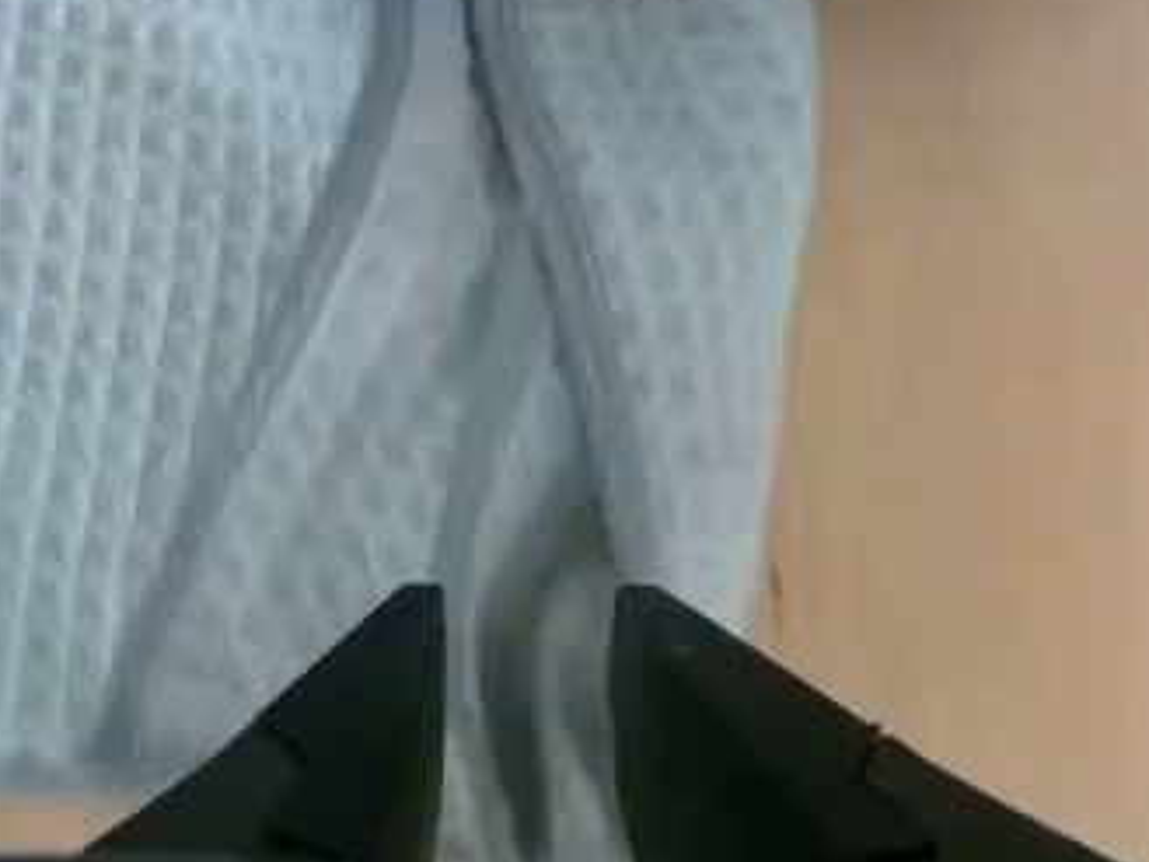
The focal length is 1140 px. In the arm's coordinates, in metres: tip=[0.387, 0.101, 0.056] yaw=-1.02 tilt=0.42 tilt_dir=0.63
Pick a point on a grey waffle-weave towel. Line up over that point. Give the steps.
Grey waffle-weave towel: pixel (385, 232)
Spot straight below the gripper: (511, 603)
Error right in the picture ≈ -0.018 m
Error up in the picture ≈ 0.055 m
Picture right, in the arm's axes = (cos(yaw), sin(yaw)) = (cos(-1.02), sin(-1.02)) = (0.523, -0.852)
Picture up, in the arm's axes = (-sin(yaw), cos(yaw)) = (0.852, 0.523)
Move = error right * picture right + error up * picture up = -0.018 * (0.523, -0.852) + 0.055 * (0.852, 0.523) = (0.037, 0.044) m
Target = tip + move = (0.387, 0.101) + (0.037, 0.044) = (0.424, 0.145) m
Distance to move = sqrt(0.037^2 + 0.044^2) = 0.057 m
Lined up already (within 0.02 m)? 0.057 >= 0.02, so no
